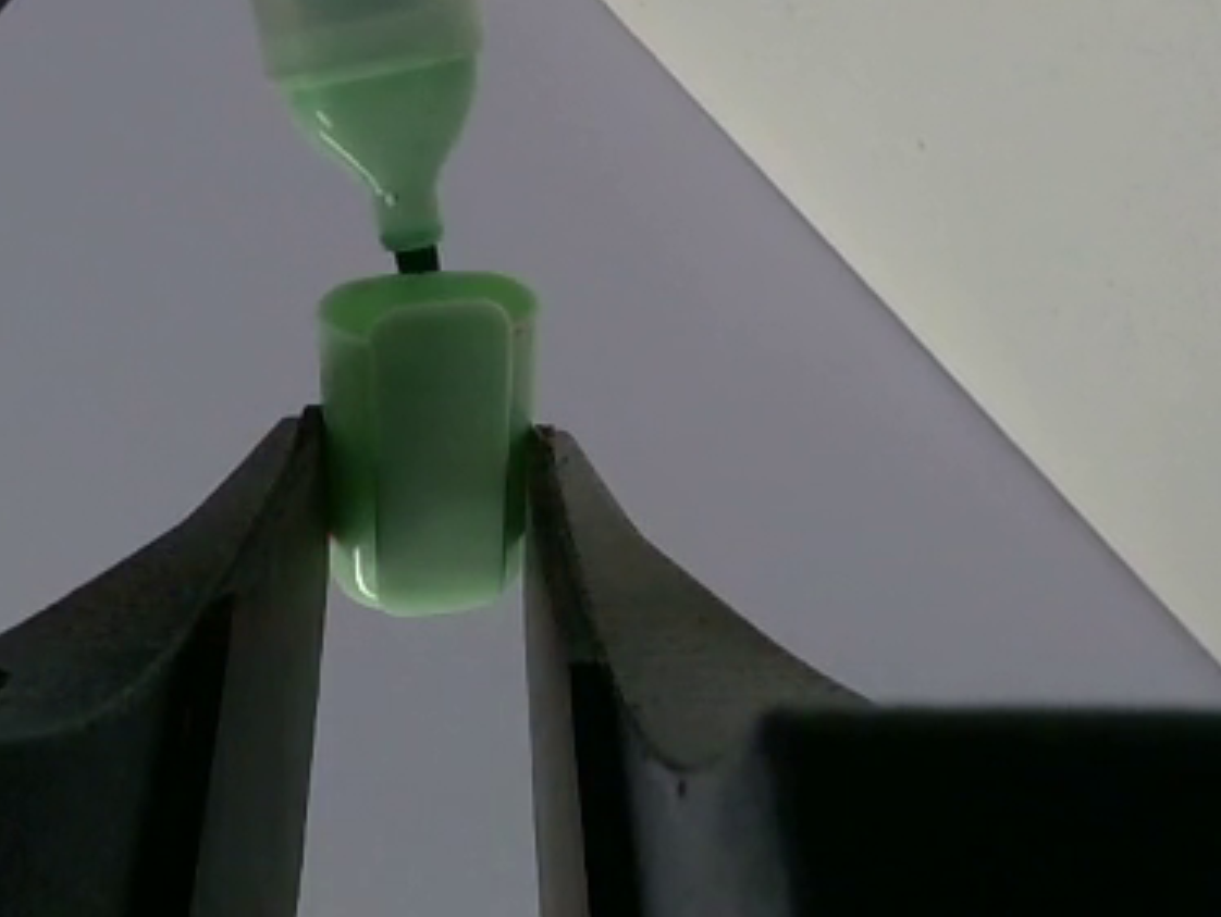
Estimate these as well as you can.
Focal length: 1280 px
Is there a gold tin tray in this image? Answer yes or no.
no

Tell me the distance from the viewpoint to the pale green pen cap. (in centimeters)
13.7

